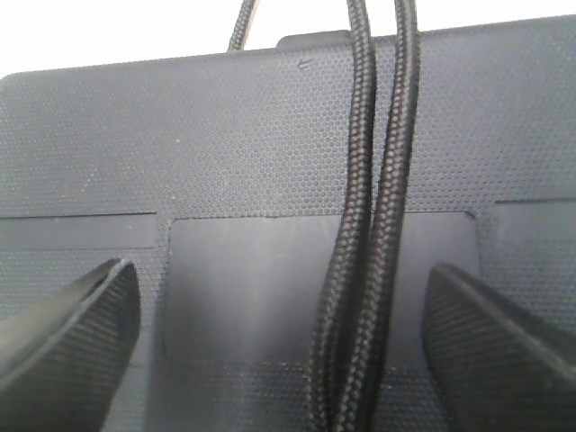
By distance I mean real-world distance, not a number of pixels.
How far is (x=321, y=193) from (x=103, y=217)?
0.076m

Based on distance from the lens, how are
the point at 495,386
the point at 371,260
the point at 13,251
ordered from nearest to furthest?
the point at 495,386, the point at 371,260, the point at 13,251

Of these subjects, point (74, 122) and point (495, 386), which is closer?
point (495, 386)

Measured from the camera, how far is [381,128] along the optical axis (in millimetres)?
142

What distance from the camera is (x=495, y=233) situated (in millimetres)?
127

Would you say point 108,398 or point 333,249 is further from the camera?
point 333,249

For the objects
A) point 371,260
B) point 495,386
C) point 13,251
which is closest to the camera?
point 495,386

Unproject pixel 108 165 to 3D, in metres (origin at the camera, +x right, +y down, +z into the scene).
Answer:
(-0.063, -0.011, 0.158)

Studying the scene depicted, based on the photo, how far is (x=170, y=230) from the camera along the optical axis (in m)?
0.148

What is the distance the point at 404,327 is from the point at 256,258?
0.158 ft

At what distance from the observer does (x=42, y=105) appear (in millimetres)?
171

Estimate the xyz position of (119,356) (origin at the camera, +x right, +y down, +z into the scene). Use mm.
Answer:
(-40, 39, 108)

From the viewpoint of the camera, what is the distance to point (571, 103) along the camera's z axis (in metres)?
0.131

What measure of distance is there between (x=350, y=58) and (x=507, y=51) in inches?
1.88

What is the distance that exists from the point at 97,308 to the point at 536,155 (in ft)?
0.405

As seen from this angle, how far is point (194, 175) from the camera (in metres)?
0.150

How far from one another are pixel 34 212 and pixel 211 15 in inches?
4.95

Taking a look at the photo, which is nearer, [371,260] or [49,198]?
[371,260]

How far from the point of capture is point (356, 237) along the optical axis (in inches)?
5.13

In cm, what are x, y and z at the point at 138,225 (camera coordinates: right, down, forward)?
(-5.0, 1.0, 15.1)

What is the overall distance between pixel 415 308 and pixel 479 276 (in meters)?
0.020

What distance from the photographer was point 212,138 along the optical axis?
15.2cm

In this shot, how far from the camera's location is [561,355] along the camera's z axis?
72mm
